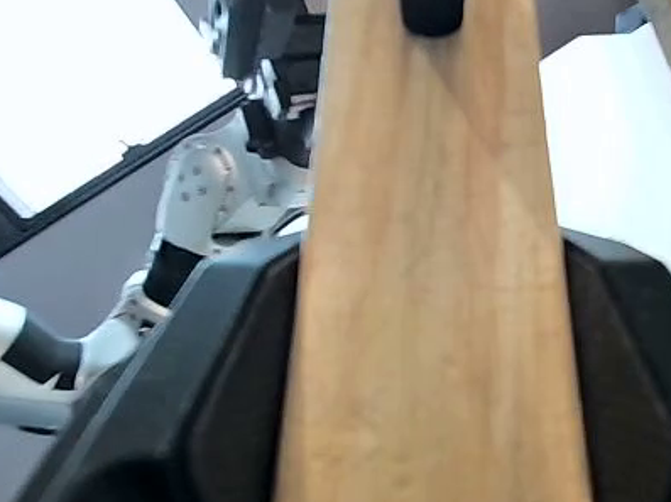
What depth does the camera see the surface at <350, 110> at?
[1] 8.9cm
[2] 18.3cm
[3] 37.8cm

1

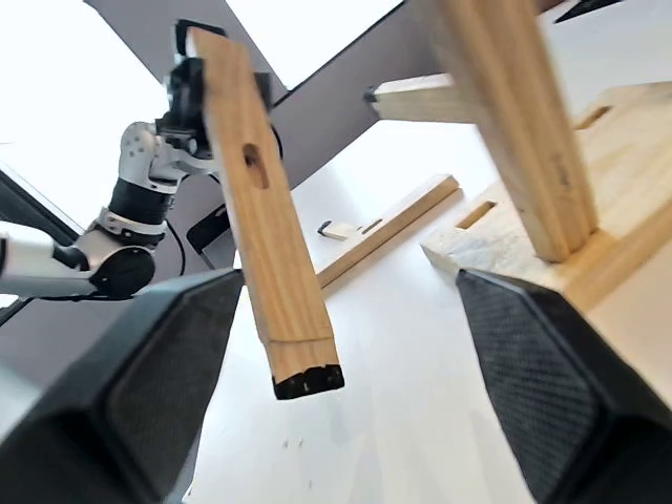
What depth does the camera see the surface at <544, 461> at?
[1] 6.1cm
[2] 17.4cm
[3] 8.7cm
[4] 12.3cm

1

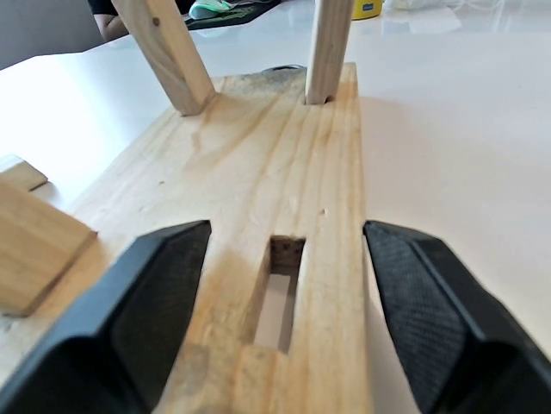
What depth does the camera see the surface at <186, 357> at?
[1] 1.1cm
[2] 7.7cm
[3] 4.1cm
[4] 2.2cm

2

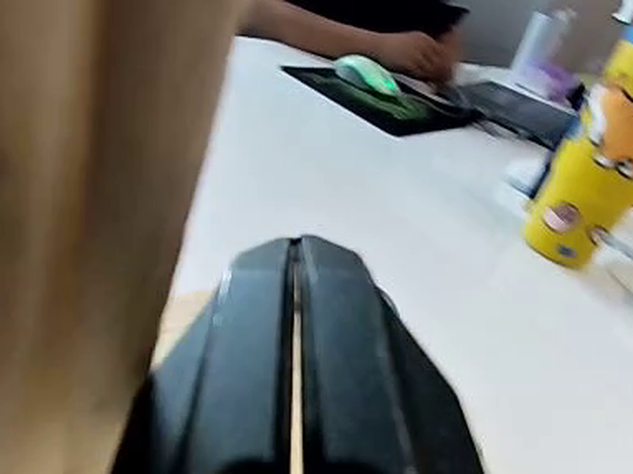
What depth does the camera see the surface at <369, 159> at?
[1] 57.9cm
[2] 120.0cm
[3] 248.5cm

1

